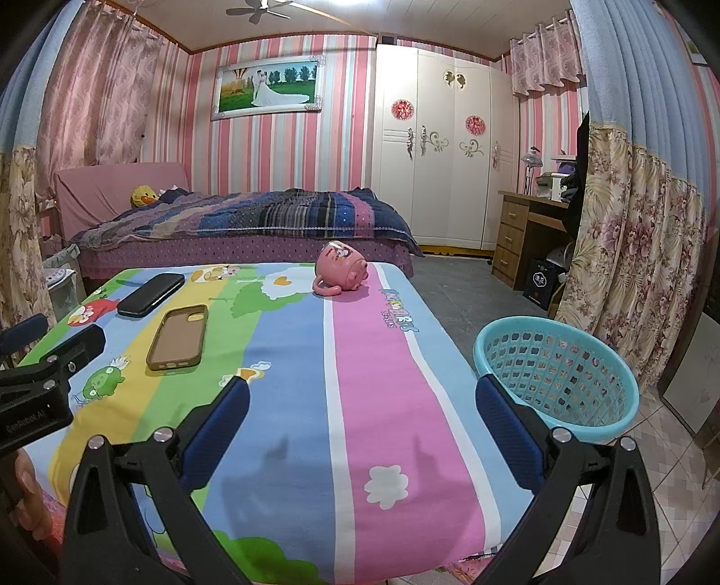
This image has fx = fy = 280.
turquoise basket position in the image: (558, 376)
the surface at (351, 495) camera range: 162 mm.
